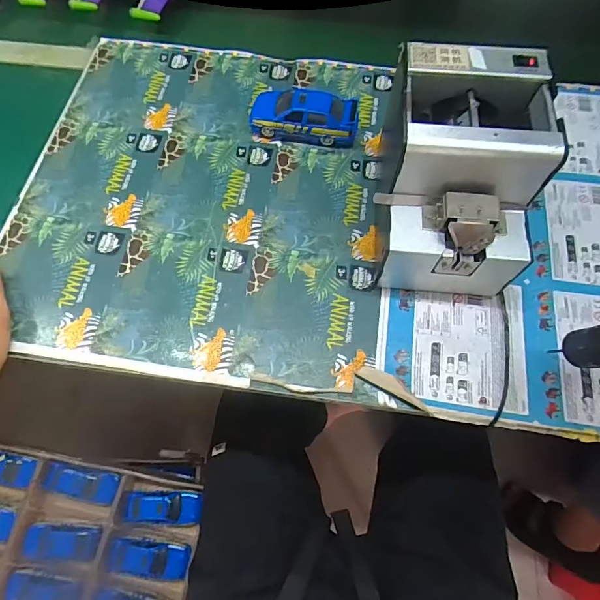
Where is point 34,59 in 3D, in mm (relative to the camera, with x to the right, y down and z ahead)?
(-372, -338, 568)

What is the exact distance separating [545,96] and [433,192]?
119 mm

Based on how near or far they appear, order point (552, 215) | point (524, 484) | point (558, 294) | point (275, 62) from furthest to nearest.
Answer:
1. point (524, 484)
2. point (275, 62)
3. point (552, 215)
4. point (558, 294)

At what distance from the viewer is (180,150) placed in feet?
1.650

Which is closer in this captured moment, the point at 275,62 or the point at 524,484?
the point at 275,62

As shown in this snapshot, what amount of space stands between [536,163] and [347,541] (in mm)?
478

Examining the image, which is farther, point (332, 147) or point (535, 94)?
point (332, 147)

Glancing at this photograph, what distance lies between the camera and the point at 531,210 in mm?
481

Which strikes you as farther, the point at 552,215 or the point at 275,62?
the point at 275,62

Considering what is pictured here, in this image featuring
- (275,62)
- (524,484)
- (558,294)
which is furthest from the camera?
(524,484)

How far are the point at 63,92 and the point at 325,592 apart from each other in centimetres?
69.8

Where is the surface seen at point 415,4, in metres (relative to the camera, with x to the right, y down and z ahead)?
(0.324, -0.832, 1.142)

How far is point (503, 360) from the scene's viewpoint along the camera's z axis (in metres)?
0.393

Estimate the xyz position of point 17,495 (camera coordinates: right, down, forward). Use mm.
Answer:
(-492, 340, 705)

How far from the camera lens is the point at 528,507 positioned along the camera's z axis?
94.8 centimetres

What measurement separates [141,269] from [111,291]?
0.122ft

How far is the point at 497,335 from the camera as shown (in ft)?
1.331

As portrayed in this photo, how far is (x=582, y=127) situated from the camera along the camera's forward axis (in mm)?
525

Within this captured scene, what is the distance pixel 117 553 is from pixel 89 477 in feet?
0.443

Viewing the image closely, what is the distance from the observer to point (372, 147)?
0.503m

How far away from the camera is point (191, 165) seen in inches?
19.42

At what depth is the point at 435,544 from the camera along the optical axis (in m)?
0.462

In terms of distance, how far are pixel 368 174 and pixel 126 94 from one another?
33.9cm
